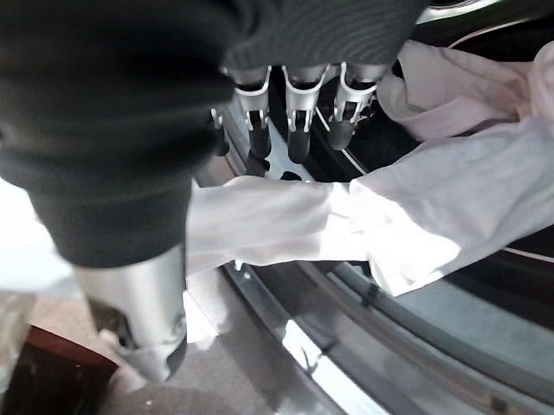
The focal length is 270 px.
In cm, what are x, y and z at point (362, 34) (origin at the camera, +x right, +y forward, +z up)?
(2.3, 6.3, 4.3)

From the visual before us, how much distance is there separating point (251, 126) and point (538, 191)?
0.557ft

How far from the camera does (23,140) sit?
49 millimetres

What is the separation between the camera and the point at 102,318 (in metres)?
0.072

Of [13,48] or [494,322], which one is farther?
[494,322]

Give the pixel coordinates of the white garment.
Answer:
(346, 220)

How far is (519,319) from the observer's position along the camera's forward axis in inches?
6.02

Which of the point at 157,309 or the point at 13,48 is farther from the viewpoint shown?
the point at 157,309

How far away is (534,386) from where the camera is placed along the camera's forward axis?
138 mm

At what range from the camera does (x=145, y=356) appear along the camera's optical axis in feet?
0.255

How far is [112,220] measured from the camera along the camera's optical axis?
0.194 feet

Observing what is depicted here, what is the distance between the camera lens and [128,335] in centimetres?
7.4

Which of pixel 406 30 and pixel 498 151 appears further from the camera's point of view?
pixel 498 151

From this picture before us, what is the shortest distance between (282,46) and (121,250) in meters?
0.059

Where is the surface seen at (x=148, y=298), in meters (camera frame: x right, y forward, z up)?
(-0.030, 0.070, -0.020)

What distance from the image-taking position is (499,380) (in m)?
0.142

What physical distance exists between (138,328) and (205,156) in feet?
0.162

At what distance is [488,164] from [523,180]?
0.020 metres
